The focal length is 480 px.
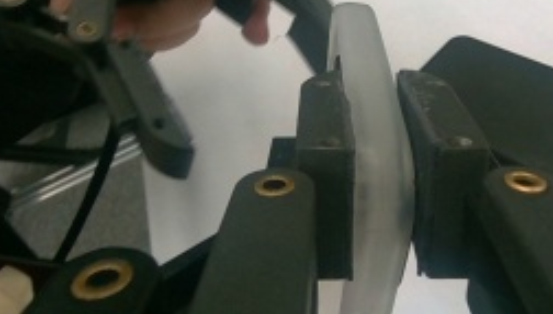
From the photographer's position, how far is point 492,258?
70mm

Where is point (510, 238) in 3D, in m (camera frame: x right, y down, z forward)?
(0.032, 0.011, 0.063)

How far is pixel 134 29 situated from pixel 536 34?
10.21 inches

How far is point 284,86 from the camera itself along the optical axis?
0.37 metres

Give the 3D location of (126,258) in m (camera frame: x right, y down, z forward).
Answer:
(-0.019, 0.013, 0.066)

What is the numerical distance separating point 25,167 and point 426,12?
1405 millimetres

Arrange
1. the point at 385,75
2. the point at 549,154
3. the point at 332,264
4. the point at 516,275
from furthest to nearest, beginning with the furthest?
the point at 549,154, the point at 385,75, the point at 332,264, the point at 516,275

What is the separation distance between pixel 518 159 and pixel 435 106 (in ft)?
0.61

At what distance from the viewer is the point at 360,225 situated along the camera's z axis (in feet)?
0.28

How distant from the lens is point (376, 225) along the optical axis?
0.09 m

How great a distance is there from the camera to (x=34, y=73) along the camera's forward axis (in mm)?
262

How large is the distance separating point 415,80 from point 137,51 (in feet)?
0.27

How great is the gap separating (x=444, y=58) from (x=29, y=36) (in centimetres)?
25.0

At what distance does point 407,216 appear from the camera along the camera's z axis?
86 mm

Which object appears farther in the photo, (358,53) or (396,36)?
(396,36)

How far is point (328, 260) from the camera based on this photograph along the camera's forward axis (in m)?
0.08

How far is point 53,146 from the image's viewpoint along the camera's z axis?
4.555ft

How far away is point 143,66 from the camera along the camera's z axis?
5.55 inches

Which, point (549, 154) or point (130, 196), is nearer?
point (549, 154)

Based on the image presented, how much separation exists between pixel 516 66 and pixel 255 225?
27.3 cm

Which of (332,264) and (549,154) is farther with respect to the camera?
(549,154)

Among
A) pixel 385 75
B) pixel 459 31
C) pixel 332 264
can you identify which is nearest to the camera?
pixel 332 264

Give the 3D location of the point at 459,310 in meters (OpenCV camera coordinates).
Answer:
(0.088, 0.074, 0.224)
